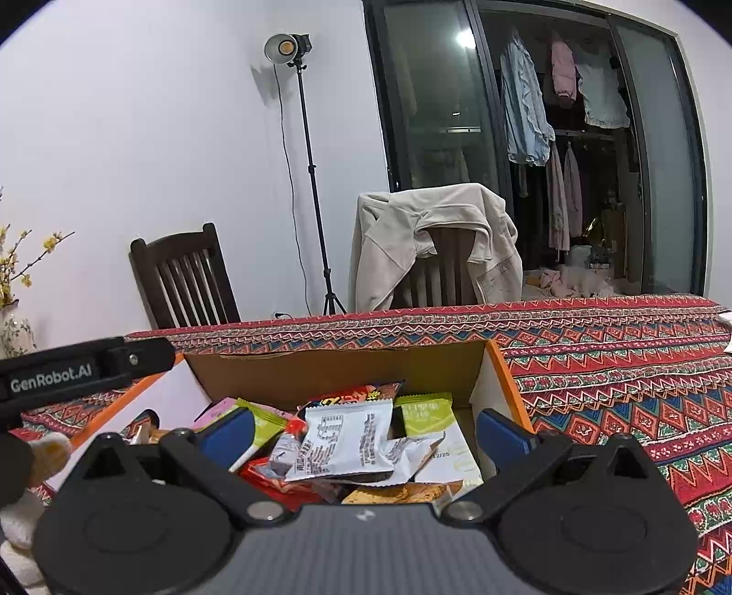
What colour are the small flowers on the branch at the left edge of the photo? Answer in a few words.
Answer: Yellow
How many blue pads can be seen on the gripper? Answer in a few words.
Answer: Two
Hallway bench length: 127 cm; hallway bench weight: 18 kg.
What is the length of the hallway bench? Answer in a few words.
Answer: 127 cm
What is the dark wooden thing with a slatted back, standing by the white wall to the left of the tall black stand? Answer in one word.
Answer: Chair
camera to point column 616, row 150 distance pls
(in m) No need to be exact.
Answer: 2.5 m
What's the camera's distance to point column 593, row 155? (in m) No need to be exact.
Answer: 2.5 m
Would you say the white wrapper at column 343, row 440 lies more than 0.1 m from where the camera is? Answer yes or no.
Answer: Yes
